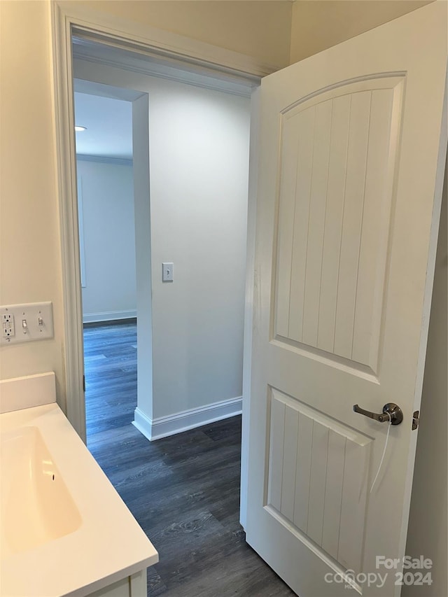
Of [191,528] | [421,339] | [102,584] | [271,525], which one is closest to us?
[102,584]

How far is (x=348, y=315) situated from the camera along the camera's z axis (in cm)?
130

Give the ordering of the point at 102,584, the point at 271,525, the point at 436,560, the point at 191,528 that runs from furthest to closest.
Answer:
the point at 191,528
the point at 271,525
the point at 436,560
the point at 102,584

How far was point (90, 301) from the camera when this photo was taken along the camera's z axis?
6.03m

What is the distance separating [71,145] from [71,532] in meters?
1.05

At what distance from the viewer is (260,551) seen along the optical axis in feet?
5.94

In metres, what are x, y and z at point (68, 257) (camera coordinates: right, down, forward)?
(-0.49, -0.13, 1.30)

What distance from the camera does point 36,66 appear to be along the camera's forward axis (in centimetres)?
120

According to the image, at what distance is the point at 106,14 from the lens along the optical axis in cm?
126

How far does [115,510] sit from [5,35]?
1.26 meters

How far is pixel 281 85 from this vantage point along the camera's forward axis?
1.49 meters

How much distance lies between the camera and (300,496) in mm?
1550

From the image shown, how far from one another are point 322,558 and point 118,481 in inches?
51.5

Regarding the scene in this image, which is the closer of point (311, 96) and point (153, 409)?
point (311, 96)

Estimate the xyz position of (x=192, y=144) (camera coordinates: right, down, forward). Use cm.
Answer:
(-21, -100, 268)

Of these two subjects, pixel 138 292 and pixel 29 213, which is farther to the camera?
pixel 138 292

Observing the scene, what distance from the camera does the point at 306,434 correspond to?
59.0 inches

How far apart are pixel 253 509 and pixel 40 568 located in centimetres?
127

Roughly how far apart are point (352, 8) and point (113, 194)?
501 cm

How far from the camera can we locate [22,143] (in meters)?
1.20

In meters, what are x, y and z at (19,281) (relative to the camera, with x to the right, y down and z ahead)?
(-0.62, -0.05, 1.25)

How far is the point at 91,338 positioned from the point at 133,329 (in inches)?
26.4

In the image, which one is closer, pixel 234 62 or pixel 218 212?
pixel 234 62
